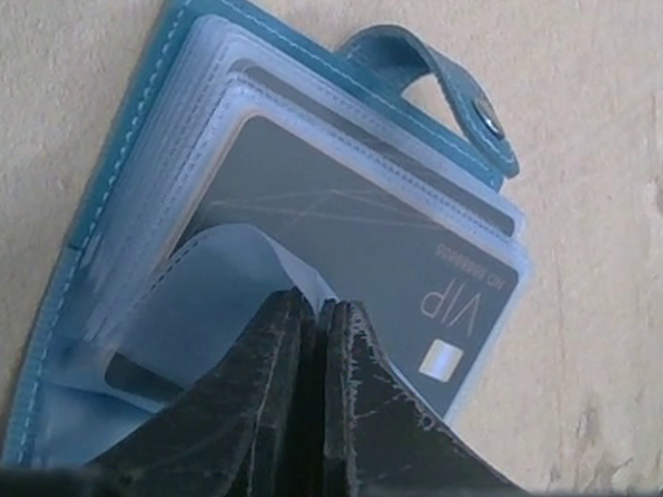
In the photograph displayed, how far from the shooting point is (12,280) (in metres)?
0.15

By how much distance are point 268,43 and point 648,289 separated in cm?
18.6

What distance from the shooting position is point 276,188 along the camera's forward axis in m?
0.16

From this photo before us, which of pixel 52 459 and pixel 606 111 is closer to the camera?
pixel 52 459

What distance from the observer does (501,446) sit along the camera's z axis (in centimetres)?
24.3

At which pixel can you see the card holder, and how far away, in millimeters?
(115,215), 154 millimeters

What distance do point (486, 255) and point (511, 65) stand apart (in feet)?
0.24

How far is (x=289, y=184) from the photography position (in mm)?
159

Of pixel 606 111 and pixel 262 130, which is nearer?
pixel 262 130

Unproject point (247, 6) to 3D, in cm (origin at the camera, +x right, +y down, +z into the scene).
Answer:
(-1.7, -5.0, 16.6)

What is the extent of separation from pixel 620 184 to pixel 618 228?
15mm

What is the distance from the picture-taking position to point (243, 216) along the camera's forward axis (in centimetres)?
15.7

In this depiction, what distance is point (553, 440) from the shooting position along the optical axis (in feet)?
0.85

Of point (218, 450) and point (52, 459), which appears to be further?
point (52, 459)

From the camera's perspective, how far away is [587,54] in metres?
0.25

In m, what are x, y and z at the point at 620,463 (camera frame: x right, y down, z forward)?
(0.100, 0.073, 0.287)

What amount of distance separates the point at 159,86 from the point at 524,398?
14.8 cm

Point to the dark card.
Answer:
(363, 230)

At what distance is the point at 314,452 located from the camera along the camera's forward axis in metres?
0.10
